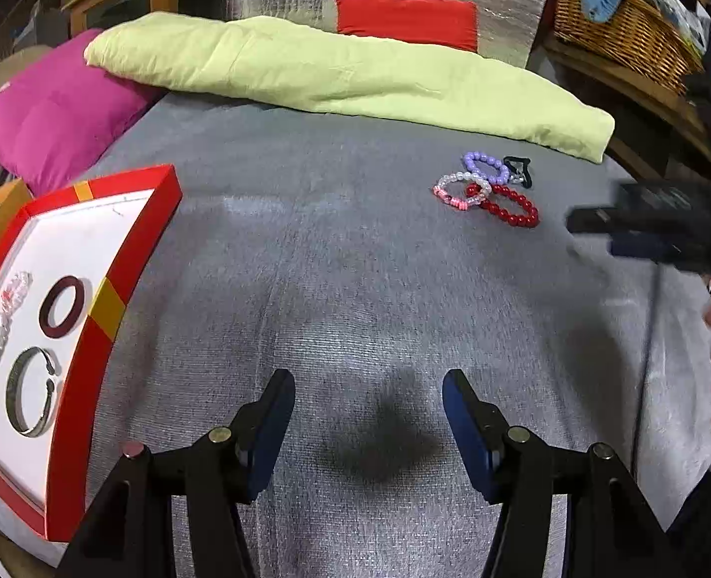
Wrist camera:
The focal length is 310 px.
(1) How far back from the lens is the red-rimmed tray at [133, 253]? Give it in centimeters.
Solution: Approximately 15.6 cm.
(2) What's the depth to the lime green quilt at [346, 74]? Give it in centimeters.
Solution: Approximately 32.2 cm.
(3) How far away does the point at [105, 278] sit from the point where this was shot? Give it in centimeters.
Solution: Approximately 12.7 cm.
